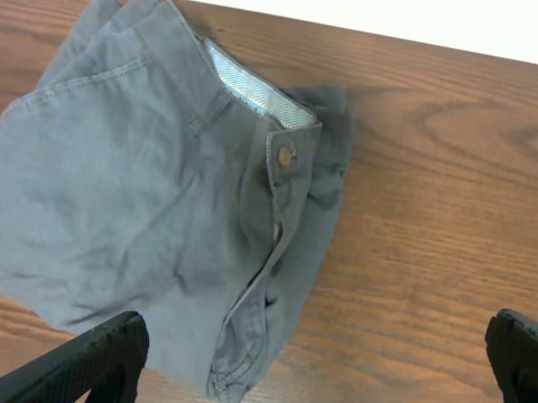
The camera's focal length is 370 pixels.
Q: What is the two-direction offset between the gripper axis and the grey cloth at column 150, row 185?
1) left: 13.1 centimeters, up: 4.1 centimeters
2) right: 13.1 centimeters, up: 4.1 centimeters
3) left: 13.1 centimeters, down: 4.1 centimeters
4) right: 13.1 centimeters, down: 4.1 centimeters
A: 3) left: 13.1 centimeters, down: 4.1 centimeters
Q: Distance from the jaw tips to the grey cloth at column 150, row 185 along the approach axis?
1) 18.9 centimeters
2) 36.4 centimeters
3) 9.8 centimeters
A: 1) 18.9 centimeters
